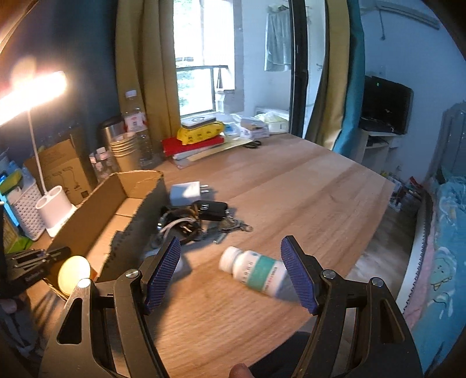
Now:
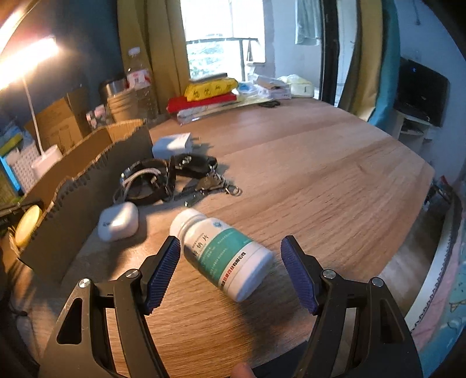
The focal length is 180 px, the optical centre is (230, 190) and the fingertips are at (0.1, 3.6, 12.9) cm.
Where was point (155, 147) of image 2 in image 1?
[172, 195]
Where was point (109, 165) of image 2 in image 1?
[143, 215]
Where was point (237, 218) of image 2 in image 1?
[254, 247]
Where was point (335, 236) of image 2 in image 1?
[320, 249]
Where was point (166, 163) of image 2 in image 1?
[194, 212]
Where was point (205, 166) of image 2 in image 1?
[221, 211]
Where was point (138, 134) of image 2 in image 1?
[159, 185]
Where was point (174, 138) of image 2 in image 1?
[187, 187]
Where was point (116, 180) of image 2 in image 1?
[152, 227]
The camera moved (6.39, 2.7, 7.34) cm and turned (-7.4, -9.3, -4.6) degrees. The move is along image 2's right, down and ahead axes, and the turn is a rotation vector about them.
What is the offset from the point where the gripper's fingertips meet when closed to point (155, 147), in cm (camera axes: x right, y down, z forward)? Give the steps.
Match in image 1: (172, 195)
Lens distortion: too large to triangulate
Depth by eye ≈ 25.6 cm
Right of the camera ≈ -11.6 cm
Down from the camera ≈ -6.6 cm
Offset = (right, down, depth) - fingertips = (-11.6, -6.6, 25.6) - (0.1, 3.6, 12.9) = (-11.7, -10.2, 12.7) cm
Between the fingers? no
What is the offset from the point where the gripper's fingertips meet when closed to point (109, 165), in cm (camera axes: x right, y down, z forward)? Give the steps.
Match in image 1: (143, 215)
Lens distortion: too large to triangulate
Depth by eye ≈ 18.9 cm
Right of the camera ≈ -15.3 cm
Down from the camera ≈ -3.1 cm
Offset = (right, down, depth) - fingertips = (-15.3, -3.1, 18.9) - (0.1, 3.6, 12.9) = (-15.4, -6.7, 6.0) cm
Between the fingers? no
